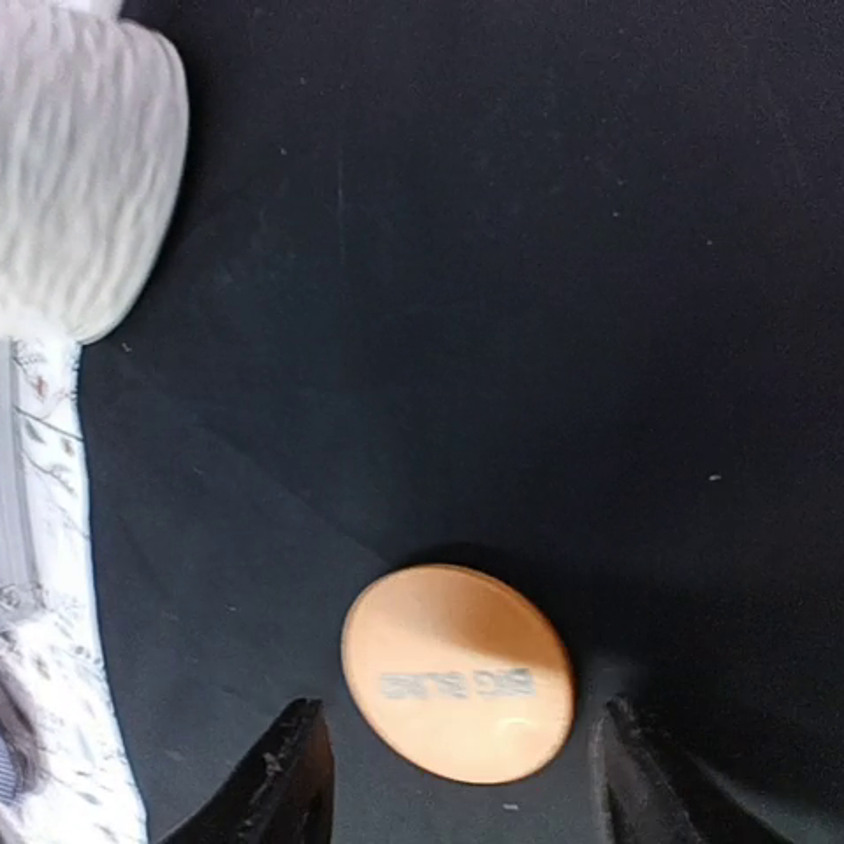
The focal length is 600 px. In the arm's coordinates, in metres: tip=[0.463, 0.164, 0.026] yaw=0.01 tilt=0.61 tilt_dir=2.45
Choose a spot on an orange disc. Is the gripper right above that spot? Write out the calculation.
Orange disc: pixel (458, 669)
Going straight down, the gripper lands at: (491, 697)
Offset right in the image ≈ -0.006 m
Offset up in the image ≈ 0.005 m
Image right, in the arm's axes = (cos(yaw), sin(yaw)) = (cos(0.01), sin(0.01)) = (1.000, 0.010)
Image up, in the arm's axes = (-sin(yaw), cos(yaw)) = (-0.010, 1.000)
Move = offset right · image right + offset up · image up = -0.006 · (1.000, 0.010) + 0.005 · (-0.010, 1.000) = (-0.006, 0.005) m
Goal = tip + move = (0.463, 0.164) + (-0.006, 0.005) = (0.457, 0.169) m
Distance to move = √((-0.006)² + 0.005²) = 0.008 m
Lined up (within 0.02 m)? 0.008 < 0.02, so yes
